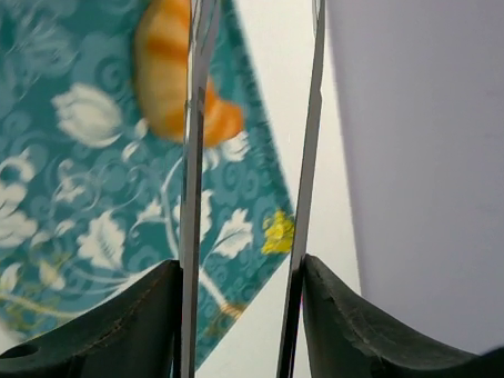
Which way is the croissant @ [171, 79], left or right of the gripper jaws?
left
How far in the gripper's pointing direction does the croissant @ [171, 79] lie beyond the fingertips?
about 16.5cm
